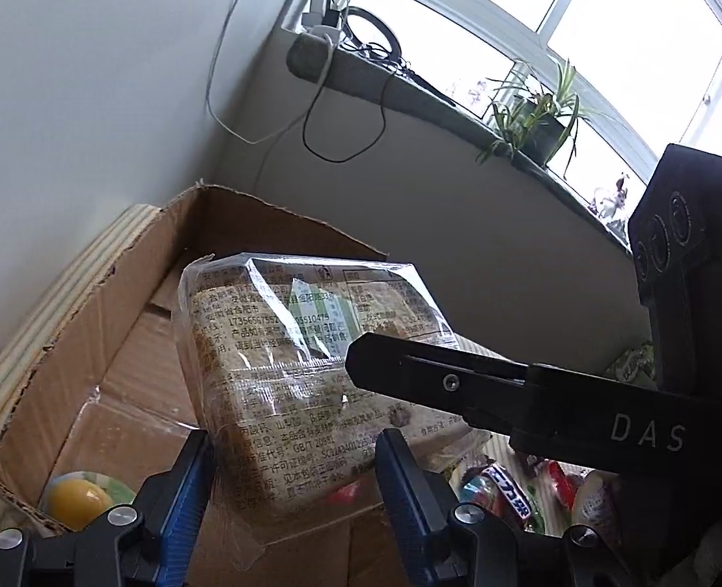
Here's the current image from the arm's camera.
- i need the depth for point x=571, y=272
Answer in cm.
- Looks like 82.1 centimeters.
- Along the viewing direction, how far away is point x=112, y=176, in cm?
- About 25.8 centimeters from the camera.
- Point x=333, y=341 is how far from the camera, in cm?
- The camera is 13.6 centimeters from point x=333, y=341.
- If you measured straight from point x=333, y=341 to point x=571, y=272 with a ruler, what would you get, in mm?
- About 845 millimeters apart.
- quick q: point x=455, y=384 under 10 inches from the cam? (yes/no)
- Yes.
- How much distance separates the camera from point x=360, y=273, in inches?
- Approximately 6.6 inches.
